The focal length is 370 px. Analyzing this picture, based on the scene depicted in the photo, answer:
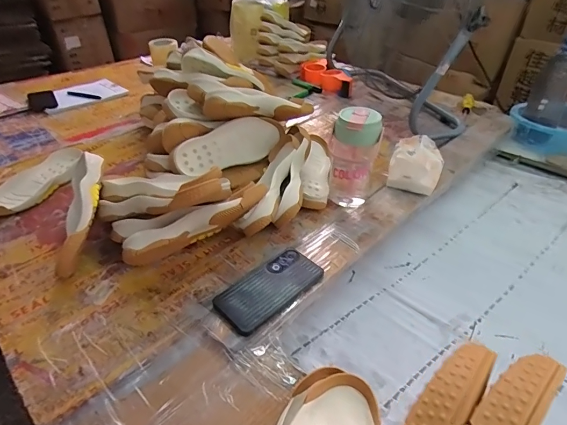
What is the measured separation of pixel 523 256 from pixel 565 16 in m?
1.494

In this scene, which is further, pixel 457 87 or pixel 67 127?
pixel 457 87

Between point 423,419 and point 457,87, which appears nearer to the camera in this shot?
point 423,419

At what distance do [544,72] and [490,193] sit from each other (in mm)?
365

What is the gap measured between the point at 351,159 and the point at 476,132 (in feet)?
1.571

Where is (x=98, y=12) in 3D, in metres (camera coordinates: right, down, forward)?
(-1.199, -1.295, 2.397)

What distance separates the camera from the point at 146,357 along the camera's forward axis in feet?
1.603

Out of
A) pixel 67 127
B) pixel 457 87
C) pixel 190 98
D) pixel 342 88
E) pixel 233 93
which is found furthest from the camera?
pixel 457 87

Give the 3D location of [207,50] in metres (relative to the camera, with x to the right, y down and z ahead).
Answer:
(-0.187, -0.397, 0.915)

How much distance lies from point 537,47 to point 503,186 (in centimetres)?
127.8

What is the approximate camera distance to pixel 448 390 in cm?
18.3

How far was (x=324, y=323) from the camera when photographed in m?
0.591

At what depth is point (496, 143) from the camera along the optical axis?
3.263ft

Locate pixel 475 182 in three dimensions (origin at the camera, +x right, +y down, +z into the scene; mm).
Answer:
(468, -72, 928)

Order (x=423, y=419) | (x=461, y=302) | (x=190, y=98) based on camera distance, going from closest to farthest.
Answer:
(x=423, y=419) < (x=461, y=302) < (x=190, y=98)

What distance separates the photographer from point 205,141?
75.1 cm

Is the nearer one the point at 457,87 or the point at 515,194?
the point at 515,194

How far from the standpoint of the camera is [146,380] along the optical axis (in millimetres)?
468

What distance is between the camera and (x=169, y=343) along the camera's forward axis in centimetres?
50.5

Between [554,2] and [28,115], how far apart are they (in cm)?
207.2

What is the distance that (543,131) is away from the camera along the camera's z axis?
38.47 inches

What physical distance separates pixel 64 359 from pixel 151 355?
11.1cm

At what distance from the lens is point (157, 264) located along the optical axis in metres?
0.618
